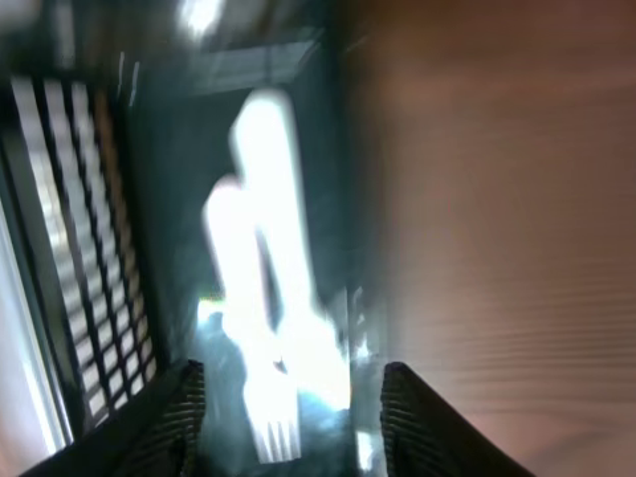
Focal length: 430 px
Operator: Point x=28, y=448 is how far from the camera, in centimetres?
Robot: 27.7 cm
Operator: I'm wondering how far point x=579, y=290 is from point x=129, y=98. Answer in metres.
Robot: 0.257 m
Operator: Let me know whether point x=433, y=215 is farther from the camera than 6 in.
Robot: yes
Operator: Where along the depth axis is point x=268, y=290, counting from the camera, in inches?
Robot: 9.4 in
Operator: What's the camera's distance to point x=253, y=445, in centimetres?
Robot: 26.3 cm
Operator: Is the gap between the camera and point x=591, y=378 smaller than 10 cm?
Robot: no
